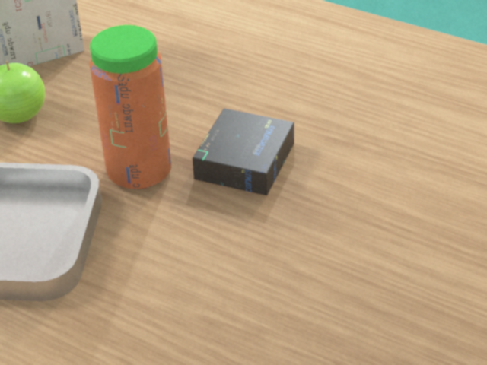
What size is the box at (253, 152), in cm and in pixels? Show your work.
Real size ≈ 8.1 cm
Edge pixels: (202, 141), (285, 160)
Size in pixels = √((285 - 202)² + (160 - 141)²) = 85 px
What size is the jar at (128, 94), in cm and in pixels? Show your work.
Real size ≈ 15.3 cm
Edge pixels: (121, 25), (138, 189)
Size in pixels = √((138 - 121)² + (189 - 25)²) = 165 px
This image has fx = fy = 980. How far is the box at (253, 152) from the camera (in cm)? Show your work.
Distance = focal length × real size / size in pixels = 980 × 8.1 / 85 = 93.4 cm
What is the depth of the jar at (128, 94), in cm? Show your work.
Distance = focal length × real size / size in pixels = 980 × 15.3 / 165 = 90.9 cm
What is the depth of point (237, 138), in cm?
92.9
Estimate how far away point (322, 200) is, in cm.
90.2
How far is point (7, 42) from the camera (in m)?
1.05
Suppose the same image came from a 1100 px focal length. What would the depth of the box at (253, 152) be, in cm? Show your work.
Distance = focal length × real size / size in pixels = 1100 × 8.1 / 85 = 104.8 cm
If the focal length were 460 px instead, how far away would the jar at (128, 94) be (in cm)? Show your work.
Distance = focal length × real size / size in pixels = 460 × 15.3 / 165 = 42.7 cm
